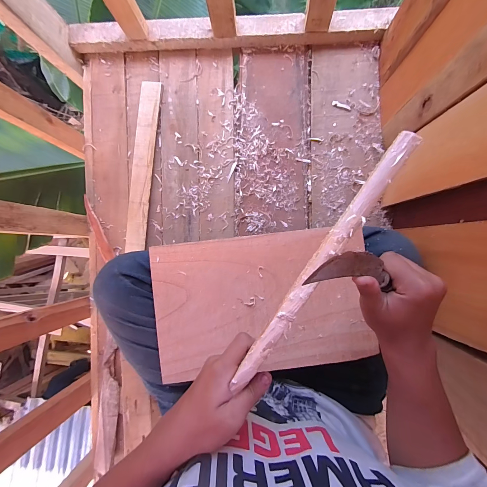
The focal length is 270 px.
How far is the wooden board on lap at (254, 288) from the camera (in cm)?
40.5
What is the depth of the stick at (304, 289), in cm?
22.5
